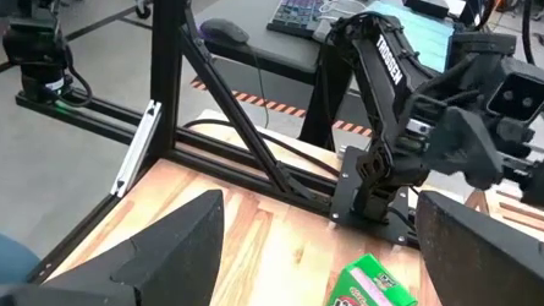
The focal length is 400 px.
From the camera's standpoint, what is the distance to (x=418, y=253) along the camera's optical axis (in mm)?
644

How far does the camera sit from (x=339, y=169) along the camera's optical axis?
77.5cm

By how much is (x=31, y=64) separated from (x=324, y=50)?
0.621 metres

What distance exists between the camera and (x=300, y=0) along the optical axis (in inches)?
49.38

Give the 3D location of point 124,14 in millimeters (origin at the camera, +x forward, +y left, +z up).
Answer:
(3241, 1219, 1147)

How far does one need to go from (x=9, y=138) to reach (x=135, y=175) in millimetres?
1565

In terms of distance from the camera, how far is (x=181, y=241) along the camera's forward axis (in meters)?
0.075

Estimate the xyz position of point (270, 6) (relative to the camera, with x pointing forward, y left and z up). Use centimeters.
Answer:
(125.3, 0.3, 47.2)

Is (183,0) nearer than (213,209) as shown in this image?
No

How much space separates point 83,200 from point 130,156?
117.9cm

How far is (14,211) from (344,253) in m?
1.437

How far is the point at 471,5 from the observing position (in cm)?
126.0

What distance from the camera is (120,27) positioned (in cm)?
304.2

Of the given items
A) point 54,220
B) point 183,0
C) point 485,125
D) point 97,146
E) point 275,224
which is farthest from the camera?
point 97,146

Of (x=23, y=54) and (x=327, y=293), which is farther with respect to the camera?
(x=23, y=54)

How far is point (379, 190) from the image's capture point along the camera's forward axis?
1.966ft

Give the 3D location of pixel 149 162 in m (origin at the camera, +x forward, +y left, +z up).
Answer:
(0.674, 0.206, -0.015)

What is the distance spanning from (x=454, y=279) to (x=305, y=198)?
57.7 cm

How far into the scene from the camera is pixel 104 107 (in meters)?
0.735

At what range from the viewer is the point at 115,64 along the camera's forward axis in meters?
2.586

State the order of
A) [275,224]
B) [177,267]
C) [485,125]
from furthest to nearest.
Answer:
[275,224] > [485,125] > [177,267]

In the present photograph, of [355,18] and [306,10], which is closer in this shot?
[355,18]

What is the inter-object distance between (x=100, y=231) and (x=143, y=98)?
1917mm
